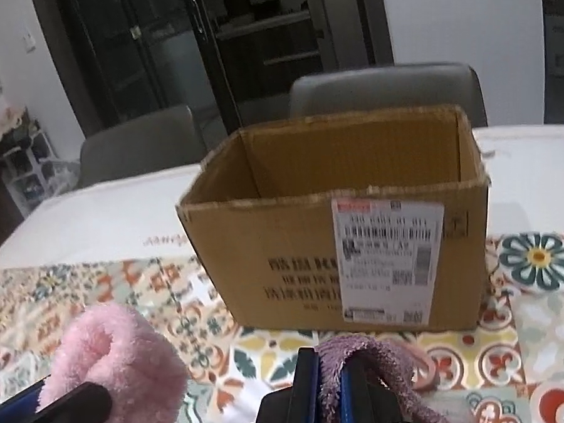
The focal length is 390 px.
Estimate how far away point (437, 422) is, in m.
0.116
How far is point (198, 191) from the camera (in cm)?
31.4
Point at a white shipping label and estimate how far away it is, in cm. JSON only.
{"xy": [385, 241], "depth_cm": 26.3}
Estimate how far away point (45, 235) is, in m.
0.691
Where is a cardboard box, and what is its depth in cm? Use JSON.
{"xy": [319, 222], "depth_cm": 26.1}
